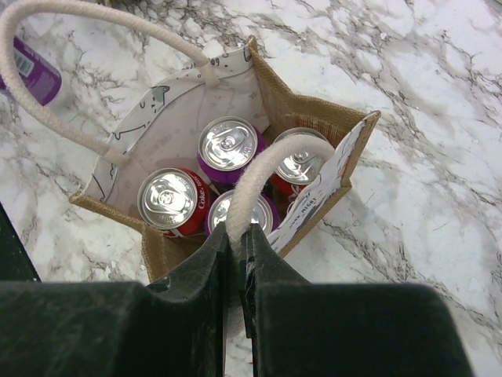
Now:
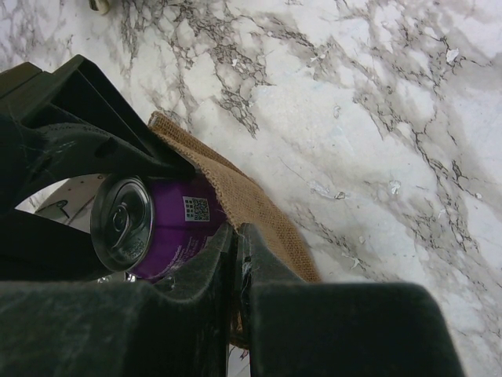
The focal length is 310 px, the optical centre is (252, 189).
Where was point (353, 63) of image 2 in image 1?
[325, 41]
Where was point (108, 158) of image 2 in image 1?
moved
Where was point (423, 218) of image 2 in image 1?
[390, 125]
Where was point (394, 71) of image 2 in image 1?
[352, 45]
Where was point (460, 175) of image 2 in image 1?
[404, 98]
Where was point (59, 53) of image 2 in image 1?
[59, 44]
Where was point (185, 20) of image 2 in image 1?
[190, 18]
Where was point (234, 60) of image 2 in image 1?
[239, 43]
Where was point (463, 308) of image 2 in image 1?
[425, 170]
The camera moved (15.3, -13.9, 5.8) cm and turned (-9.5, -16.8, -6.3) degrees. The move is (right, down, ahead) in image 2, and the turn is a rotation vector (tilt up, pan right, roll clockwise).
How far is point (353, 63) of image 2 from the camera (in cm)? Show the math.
Same point in image 1: (325, 41)
Lens distortion: small
Corrected for the turn = (325, 41) rotated by (9.5, 16.8, 6.3) degrees = (471, -39)
Parallax in x = 471 - 353 = 118 px
Pixels from centre = 471 - 252 = 219 px
Depth = (focal length · move right - pixels from centre · move ahead) / parallax = (310 · 15.3 - 219 · 5.8) / 118 = (4743 - 1270.2) / 118 = 3472.8 / 118 = 29.4 cm
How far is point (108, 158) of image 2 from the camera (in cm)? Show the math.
Same point in image 1: it moved, so can't triangulate
Estimated depth ≈ 13.4 cm
